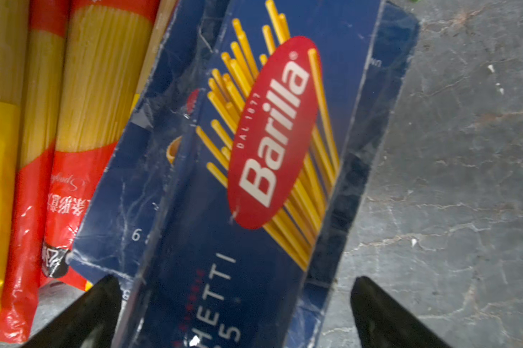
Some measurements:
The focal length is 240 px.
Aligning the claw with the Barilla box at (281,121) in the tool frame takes 1.6 centimeters to the right and 5.4 centimeters up.
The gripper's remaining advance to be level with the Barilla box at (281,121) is 3.0 centimeters.
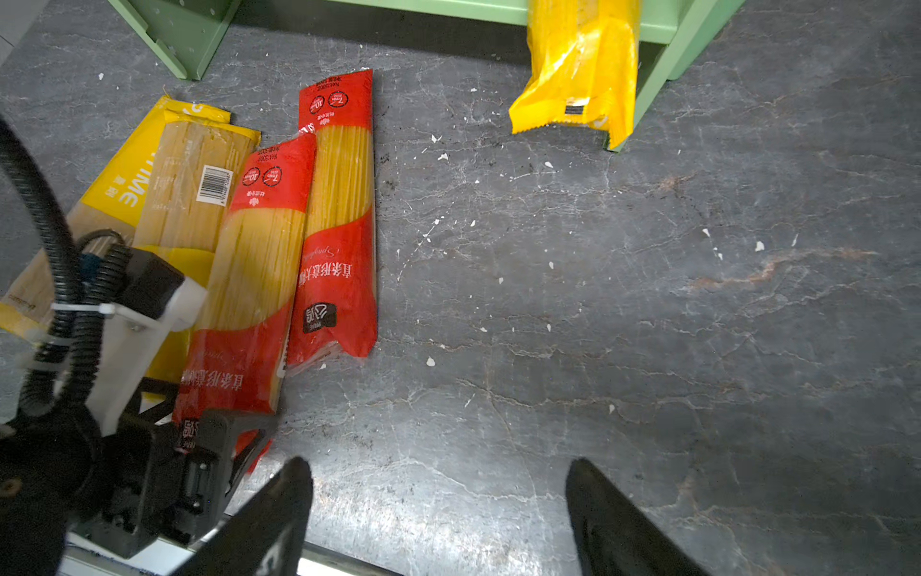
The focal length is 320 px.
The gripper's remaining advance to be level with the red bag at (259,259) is 20.2 centimeters.
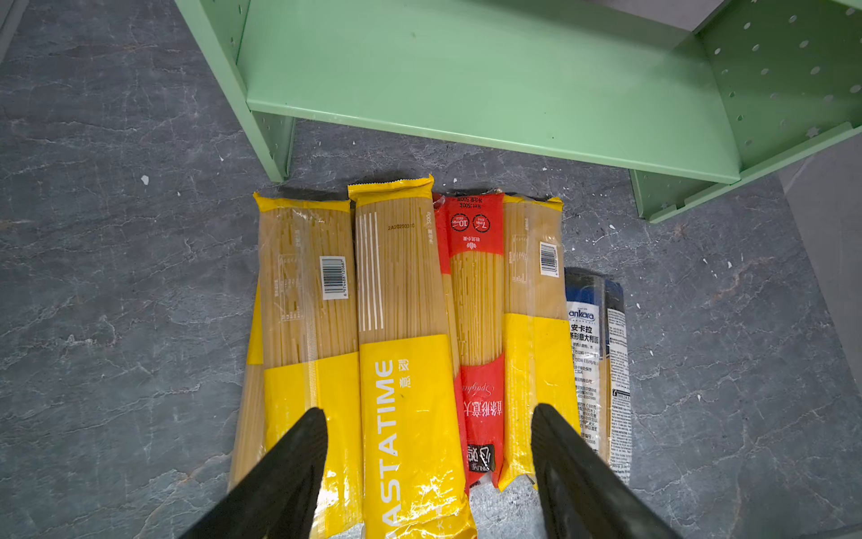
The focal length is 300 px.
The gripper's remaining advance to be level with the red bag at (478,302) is 20.0 centimeters.
